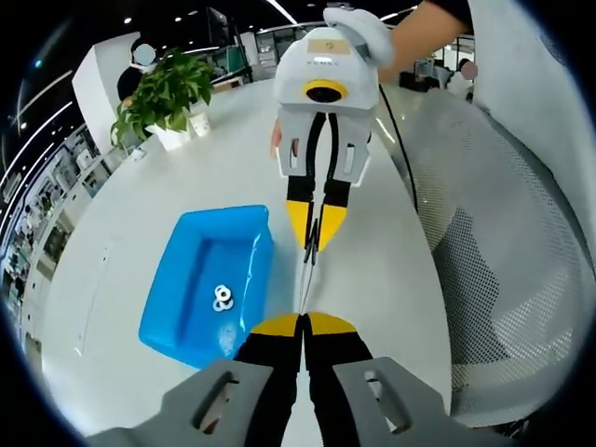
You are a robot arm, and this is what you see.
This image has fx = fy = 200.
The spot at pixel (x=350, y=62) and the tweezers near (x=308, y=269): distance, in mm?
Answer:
191 mm
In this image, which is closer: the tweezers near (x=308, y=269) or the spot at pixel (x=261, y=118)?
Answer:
the tweezers near (x=308, y=269)
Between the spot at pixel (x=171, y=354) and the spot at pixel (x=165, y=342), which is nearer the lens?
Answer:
the spot at pixel (x=171, y=354)
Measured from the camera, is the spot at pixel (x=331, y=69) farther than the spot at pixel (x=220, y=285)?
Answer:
nope
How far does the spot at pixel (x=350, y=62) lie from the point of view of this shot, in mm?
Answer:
81 mm
